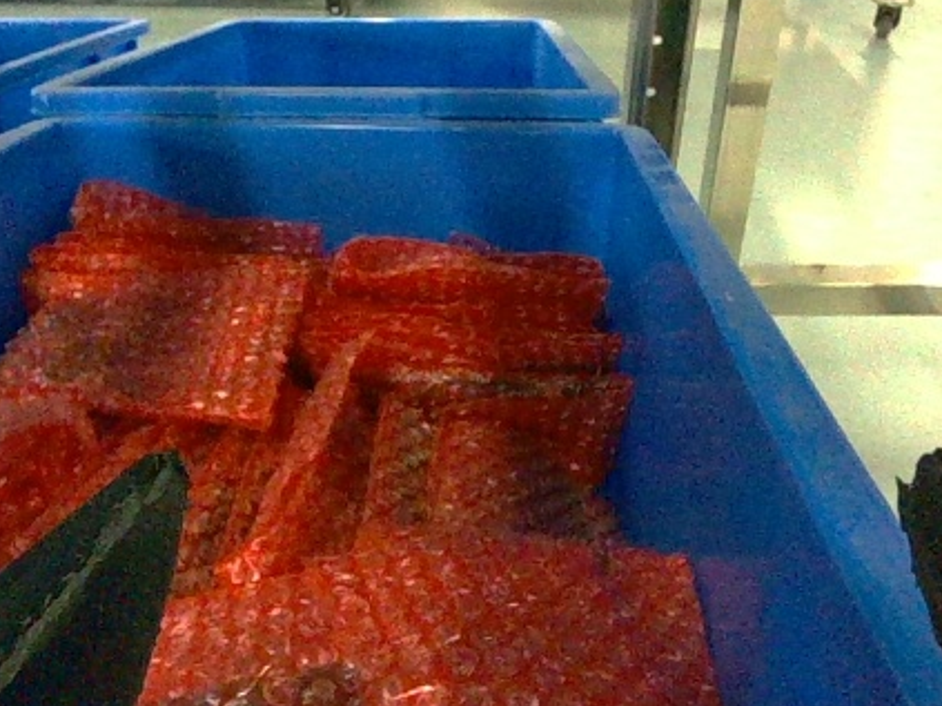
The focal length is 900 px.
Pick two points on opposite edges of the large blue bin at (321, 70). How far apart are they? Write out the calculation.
True size ≈ 35.1 cm
Opposite edges: (87, 70), (600, 70)
Size in pixels = 600 - 87 = 513 px
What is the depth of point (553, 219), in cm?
52.2
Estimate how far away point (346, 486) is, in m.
0.33
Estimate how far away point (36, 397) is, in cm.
35.5
